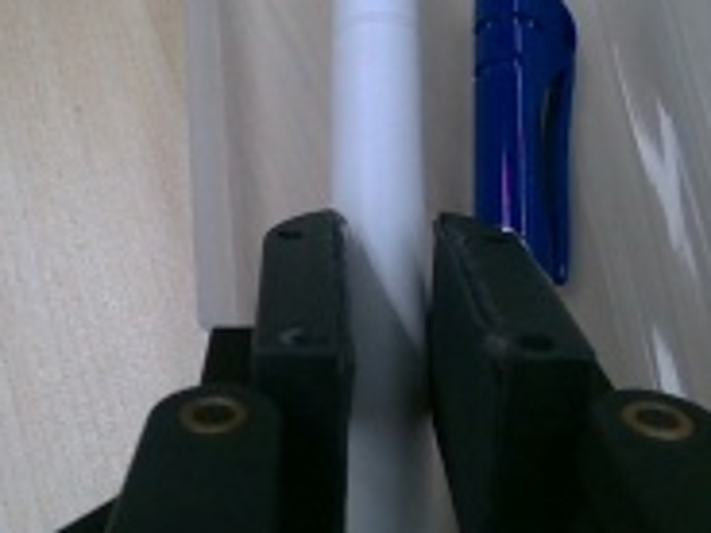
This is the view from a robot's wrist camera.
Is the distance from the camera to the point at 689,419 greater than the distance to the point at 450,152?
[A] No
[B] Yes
A
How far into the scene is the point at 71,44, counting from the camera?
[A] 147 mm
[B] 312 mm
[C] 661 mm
A
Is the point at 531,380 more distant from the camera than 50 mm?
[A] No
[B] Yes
B
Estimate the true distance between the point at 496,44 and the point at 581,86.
19 mm
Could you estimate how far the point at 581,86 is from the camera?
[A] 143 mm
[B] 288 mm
A
